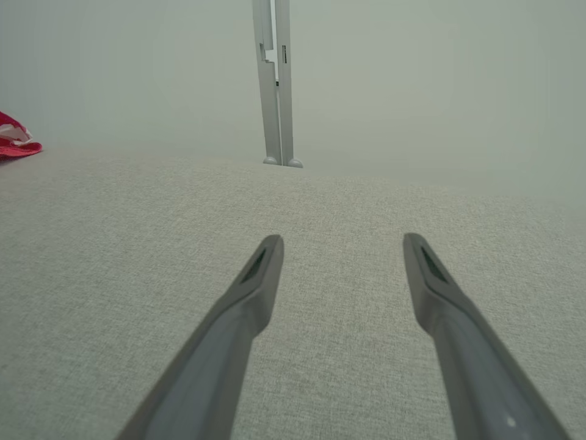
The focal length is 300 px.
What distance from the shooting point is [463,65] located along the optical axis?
0.583 metres

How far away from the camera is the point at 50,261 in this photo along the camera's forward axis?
28.1 cm

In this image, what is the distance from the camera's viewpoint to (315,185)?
0.398 m

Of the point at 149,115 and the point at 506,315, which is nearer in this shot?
the point at 506,315

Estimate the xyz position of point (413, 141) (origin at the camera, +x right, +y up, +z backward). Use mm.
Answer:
(290, 189, -696)

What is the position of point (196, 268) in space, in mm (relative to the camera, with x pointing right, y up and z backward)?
(-80, -41, -264)

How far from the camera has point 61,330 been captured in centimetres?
22.4

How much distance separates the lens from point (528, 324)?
0.205m

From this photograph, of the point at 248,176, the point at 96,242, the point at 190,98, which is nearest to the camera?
the point at 96,242

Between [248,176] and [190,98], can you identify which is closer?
[248,176]

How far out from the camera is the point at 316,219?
1.051ft

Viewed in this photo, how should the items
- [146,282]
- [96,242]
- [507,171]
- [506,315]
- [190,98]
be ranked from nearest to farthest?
1. [506,315]
2. [146,282]
3. [96,242]
4. [507,171]
5. [190,98]

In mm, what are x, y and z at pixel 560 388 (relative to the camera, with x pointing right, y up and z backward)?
(169, -107, -167)

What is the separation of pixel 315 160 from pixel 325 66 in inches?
8.86

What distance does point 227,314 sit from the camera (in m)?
0.077

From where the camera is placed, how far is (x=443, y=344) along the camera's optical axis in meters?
0.069

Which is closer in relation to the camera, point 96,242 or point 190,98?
point 96,242

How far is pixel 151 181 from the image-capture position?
15.91 inches

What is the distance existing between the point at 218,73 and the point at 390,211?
59.9 centimetres

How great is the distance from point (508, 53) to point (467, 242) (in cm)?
51.7

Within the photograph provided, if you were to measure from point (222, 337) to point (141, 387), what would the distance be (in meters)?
0.157

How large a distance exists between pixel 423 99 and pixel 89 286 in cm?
67.5

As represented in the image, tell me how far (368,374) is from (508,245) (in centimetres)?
20.9
